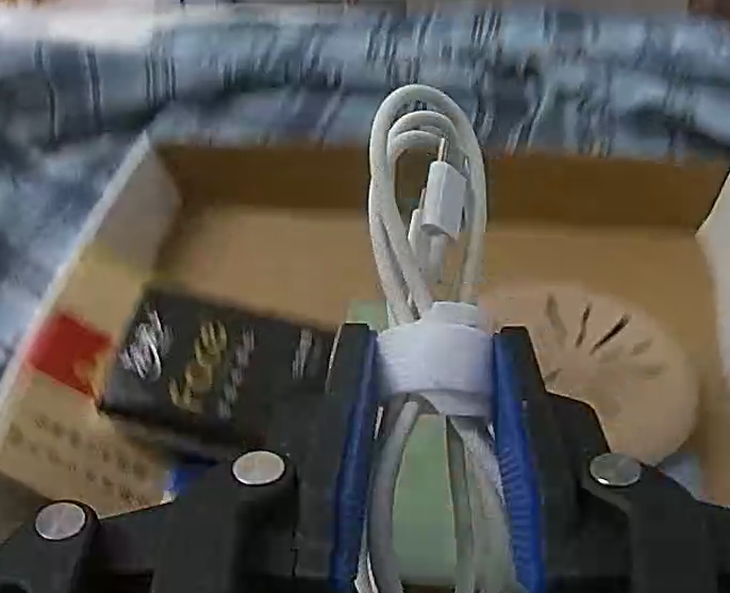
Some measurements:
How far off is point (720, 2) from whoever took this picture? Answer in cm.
114.3 centimeters

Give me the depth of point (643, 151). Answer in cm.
26.9 centimeters

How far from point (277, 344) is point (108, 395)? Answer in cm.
5.3 centimeters

